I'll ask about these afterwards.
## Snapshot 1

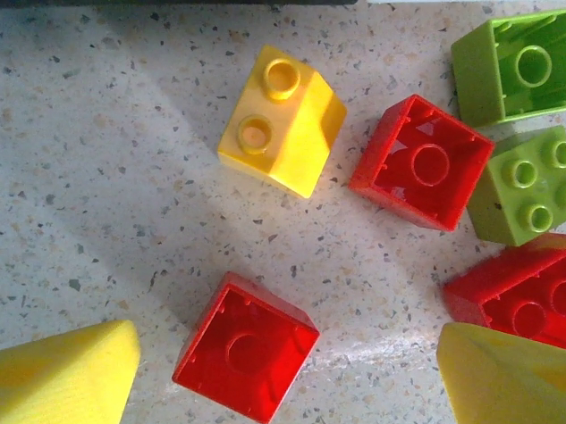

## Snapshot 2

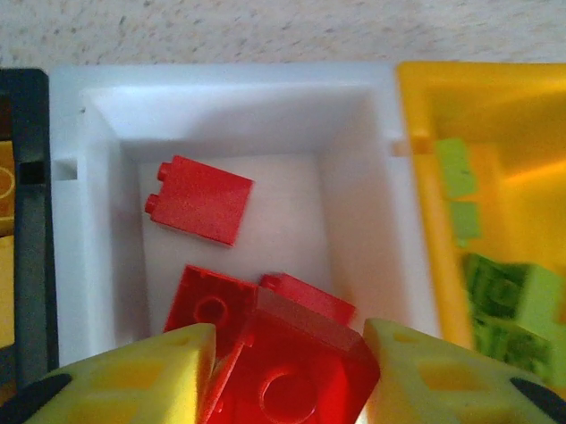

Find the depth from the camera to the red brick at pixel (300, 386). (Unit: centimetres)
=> 8.6
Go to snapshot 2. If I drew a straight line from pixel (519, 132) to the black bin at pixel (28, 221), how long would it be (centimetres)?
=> 24.5
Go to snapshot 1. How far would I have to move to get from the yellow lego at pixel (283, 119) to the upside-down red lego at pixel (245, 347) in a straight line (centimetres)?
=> 7.0
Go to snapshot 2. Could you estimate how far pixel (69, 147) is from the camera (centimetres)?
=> 10.7
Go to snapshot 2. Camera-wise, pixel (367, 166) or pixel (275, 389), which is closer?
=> pixel (275, 389)
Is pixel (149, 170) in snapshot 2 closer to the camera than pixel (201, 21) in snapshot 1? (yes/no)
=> No
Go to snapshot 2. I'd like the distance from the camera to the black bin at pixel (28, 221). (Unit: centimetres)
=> 10.2
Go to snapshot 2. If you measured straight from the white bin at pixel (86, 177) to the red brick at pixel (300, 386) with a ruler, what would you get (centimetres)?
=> 8.8
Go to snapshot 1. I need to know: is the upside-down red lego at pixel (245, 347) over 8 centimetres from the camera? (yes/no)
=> Yes
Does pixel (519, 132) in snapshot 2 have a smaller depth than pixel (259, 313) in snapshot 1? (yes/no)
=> No
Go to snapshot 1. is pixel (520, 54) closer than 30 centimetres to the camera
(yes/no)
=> Yes
